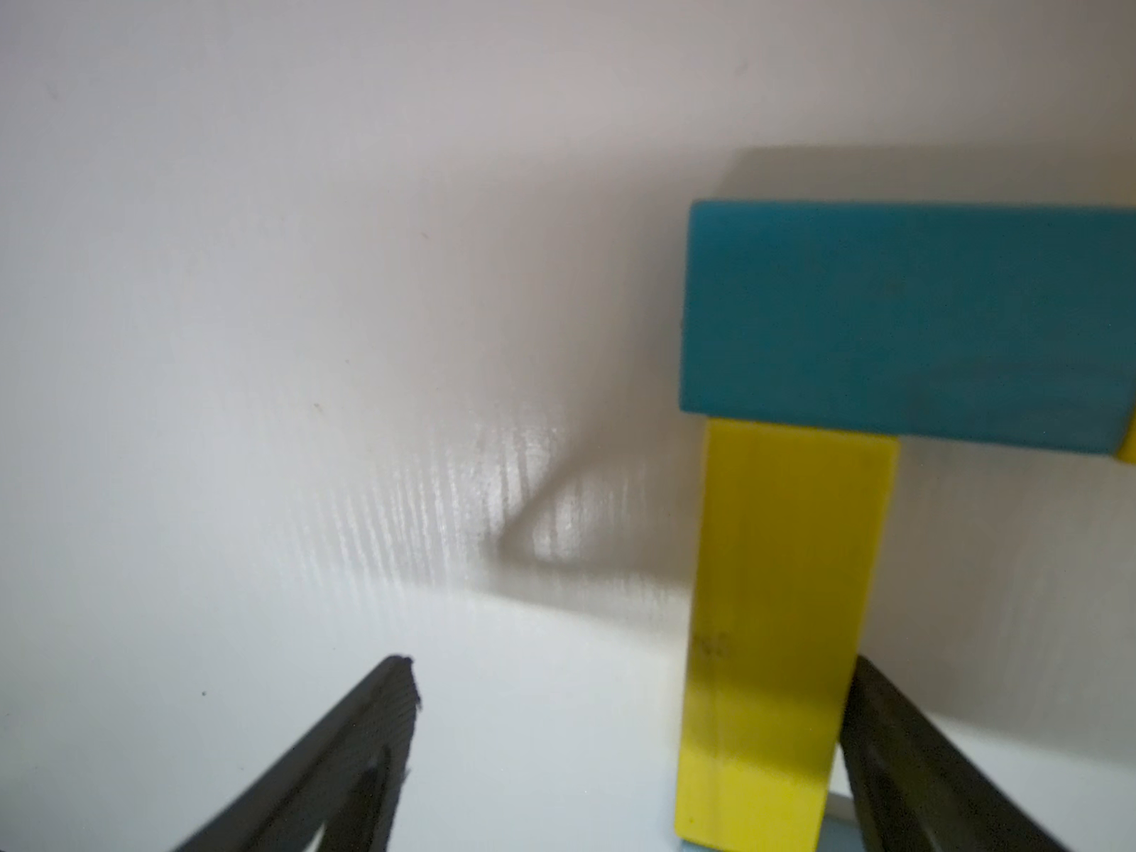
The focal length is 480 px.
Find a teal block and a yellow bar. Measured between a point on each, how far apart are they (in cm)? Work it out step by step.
Teal block: pixel (917, 325), depth ≈ 6.8 cm
Yellow bar: pixel (778, 627), depth ≈ 8.7 cm
Gap across the image ≈ 5.0 cm
Depth gap = 8.7 - 6.8 = 1.9 cm
Total distance = sqrt(gap across the image^2 + depth gap^2) = sqrt(5.0^2 + 1.9^2) = 5.3 cm
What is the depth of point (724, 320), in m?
0.073
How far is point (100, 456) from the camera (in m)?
0.123
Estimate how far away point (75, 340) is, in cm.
11.4
